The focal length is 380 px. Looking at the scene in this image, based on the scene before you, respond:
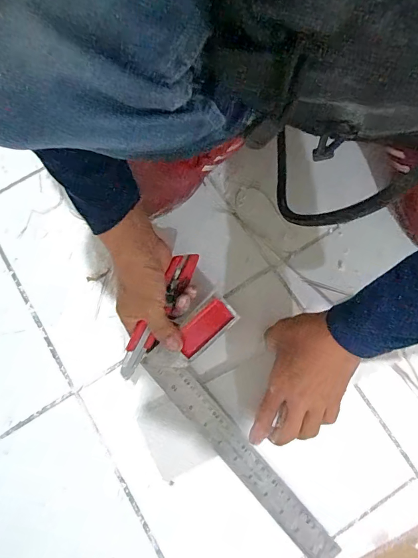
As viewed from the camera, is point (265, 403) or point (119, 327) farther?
point (119, 327)

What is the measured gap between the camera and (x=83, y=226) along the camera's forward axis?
0.539 m

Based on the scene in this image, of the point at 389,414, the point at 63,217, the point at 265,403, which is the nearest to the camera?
the point at 265,403

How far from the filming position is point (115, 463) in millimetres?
467

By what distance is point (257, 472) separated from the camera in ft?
1.431

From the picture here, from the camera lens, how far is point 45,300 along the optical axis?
51.4cm

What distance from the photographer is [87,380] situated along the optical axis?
0.489 m

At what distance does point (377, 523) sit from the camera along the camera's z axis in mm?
439

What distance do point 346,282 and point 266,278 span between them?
105 mm

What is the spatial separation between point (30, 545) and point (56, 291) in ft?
0.985

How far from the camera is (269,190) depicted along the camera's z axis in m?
0.543

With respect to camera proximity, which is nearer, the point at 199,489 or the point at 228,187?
the point at 199,489

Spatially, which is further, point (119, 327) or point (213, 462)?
point (119, 327)

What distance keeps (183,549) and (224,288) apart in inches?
12.23

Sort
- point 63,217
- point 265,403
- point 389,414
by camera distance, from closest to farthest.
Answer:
1. point 265,403
2. point 389,414
3. point 63,217

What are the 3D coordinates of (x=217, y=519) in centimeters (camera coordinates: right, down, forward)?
(1.0, 28.1, 45.0)

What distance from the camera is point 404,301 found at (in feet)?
1.091

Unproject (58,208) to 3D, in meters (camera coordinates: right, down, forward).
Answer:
(-0.215, -0.101, 0.547)

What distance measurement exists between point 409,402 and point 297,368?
186mm

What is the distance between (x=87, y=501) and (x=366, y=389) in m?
0.363

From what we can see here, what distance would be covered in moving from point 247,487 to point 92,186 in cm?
37.2

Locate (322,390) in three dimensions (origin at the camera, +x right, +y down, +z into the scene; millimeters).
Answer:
(116, 114, 392)

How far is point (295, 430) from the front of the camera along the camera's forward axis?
40.8cm
